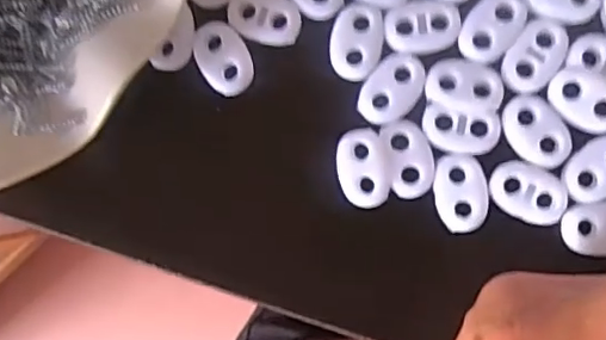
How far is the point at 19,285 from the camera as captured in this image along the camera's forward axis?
40.58 inches

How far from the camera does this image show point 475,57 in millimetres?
194

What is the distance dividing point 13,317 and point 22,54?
3.110 feet

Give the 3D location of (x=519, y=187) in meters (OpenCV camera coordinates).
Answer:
(0.063, 0.005, 0.193)

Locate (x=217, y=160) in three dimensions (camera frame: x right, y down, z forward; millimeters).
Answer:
(-32, -4, 254)

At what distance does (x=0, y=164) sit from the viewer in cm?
19.0

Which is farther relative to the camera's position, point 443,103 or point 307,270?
point 307,270

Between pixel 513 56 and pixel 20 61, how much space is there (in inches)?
5.71

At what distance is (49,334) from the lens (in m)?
1.052

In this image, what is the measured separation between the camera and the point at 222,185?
254 mm

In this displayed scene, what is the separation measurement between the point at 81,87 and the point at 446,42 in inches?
4.20

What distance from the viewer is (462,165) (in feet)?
0.640

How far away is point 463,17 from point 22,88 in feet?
0.430

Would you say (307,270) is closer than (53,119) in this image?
No

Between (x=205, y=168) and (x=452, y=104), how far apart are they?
0.327 ft

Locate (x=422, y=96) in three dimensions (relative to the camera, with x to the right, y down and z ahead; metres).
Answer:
(0.035, -0.022, 0.197)

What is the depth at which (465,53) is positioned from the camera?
195 mm

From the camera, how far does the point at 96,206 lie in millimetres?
220

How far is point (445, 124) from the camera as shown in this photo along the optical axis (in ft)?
0.643

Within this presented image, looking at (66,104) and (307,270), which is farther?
(307,270)

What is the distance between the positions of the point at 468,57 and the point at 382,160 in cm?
3.9
